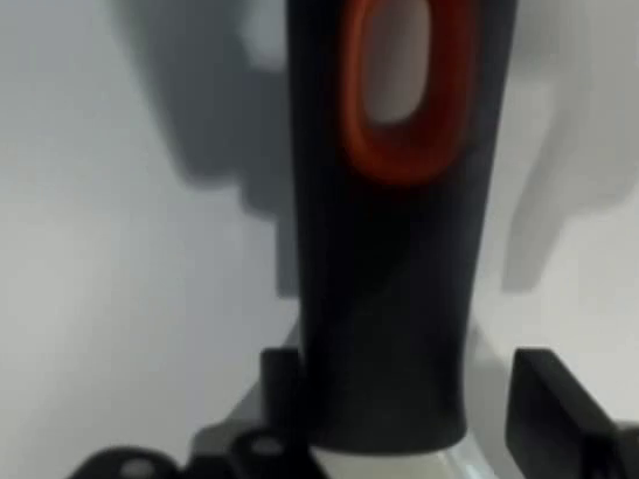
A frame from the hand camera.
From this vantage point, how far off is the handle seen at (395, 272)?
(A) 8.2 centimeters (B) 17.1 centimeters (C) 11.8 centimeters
(B)
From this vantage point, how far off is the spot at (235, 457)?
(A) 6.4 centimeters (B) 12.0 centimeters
(B)
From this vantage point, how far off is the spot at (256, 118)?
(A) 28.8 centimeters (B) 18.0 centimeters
(B)
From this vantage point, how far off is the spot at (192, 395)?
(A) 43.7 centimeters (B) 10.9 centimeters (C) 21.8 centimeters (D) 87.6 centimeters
(C)
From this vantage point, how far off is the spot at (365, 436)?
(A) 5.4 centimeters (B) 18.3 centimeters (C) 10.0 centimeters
(B)
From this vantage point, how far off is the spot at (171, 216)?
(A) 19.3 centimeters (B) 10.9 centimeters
(A)
